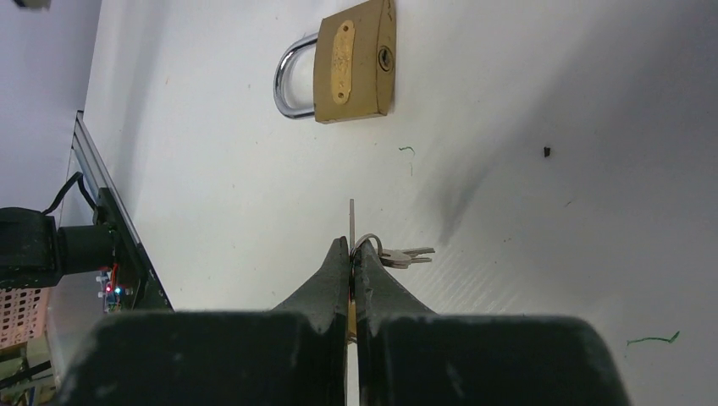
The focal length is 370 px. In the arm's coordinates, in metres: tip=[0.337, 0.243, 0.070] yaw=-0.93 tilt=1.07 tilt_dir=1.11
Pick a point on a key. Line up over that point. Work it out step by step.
Key: at (351, 217)
Where the gripper would land: (427, 236)
Gap right in the picture ≈ -0.051 m
Gap up in the picture ≈ 0.009 m
Picture right, in the arm's axes = (cos(yaw), sin(yaw)) = (cos(-0.93), sin(-0.93)) = (0.598, -0.802)
Picture up, in the arm's axes = (-sin(yaw), cos(yaw)) = (0.802, 0.598)
Move = gap right * picture right + gap up * picture up = -0.051 * (0.598, -0.802) + 0.009 * (0.802, 0.598) = (-0.023, 0.046) m
Goal = tip + move = (0.337, 0.243) + (-0.023, 0.046) = (0.314, 0.289) m
Length of the move = sqrt((-0.023)^2 + 0.046^2) = 0.051 m
Lined up before the move (within 0.02 m)? 0.051 >= 0.02, so no
